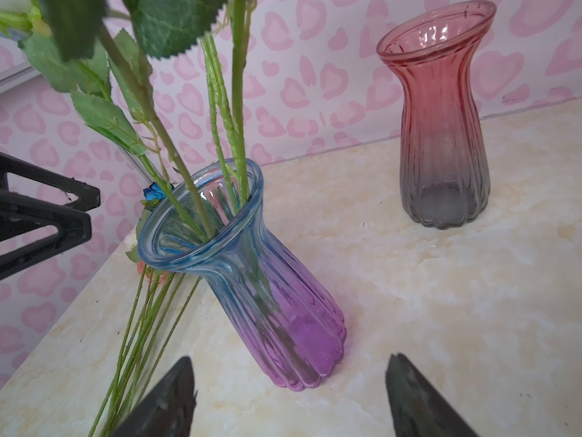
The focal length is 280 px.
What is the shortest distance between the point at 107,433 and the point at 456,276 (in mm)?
463

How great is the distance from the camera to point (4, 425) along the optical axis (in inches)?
17.64

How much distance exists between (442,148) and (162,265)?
29.3 centimetres

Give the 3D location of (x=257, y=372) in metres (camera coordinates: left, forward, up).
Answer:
(0.041, 0.334, -0.173)

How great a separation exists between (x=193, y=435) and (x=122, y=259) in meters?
0.48

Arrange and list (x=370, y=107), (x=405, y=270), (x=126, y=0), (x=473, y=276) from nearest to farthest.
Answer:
(x=126, y=0) → (x=473, y=276) → (x=405, y=270) → (x=370, y=107)

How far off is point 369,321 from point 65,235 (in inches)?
11.51

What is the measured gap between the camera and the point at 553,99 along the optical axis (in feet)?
1.48

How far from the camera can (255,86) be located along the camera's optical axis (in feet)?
1.95

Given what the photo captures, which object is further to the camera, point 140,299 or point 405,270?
point 140,299

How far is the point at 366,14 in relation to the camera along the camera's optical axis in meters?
0.45

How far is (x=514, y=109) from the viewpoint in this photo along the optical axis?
479mm

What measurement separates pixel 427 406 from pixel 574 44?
58.0 cm

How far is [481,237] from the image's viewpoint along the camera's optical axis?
1.093 ft

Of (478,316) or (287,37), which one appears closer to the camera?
(478,316)

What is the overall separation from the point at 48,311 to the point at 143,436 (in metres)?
0.82

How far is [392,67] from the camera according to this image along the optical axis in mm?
262

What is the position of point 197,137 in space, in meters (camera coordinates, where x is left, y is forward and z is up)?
(0.255, 0.745, 0.206)

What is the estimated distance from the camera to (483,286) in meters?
0.30

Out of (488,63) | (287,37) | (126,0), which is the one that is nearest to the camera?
(126,0)

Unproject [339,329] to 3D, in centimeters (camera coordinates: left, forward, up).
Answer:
(-5.0, 28.9, -10.8)

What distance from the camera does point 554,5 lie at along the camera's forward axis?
382 millimetres

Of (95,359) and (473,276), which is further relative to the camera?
(95,359)
